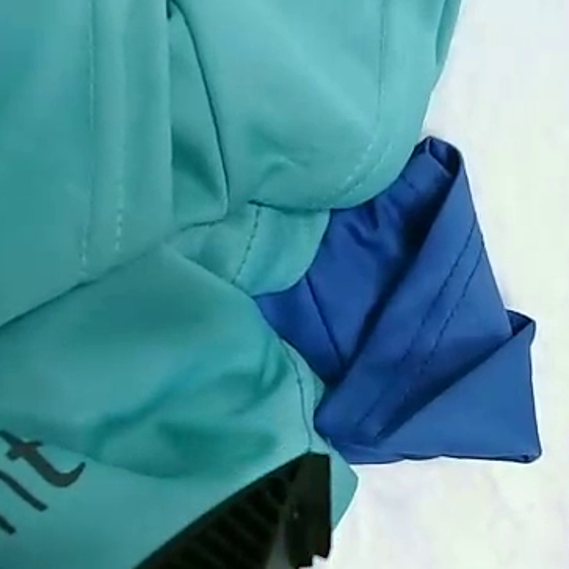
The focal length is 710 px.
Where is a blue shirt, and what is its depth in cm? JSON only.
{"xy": [420, 353], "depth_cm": 19.1}
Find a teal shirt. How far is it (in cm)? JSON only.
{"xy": [83, 234], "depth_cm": 13.1}
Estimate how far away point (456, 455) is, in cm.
18.7
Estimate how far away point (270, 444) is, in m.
0.16
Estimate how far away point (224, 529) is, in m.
0.11
